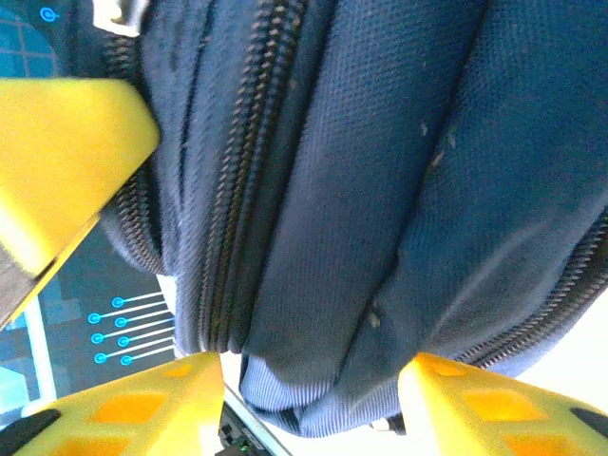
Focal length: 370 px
Q: Aligning with the zipper track at (275,30). Lateral correction? Vertical correction (metres)?
A: 0.01 meters to the left; 0.08 meters up
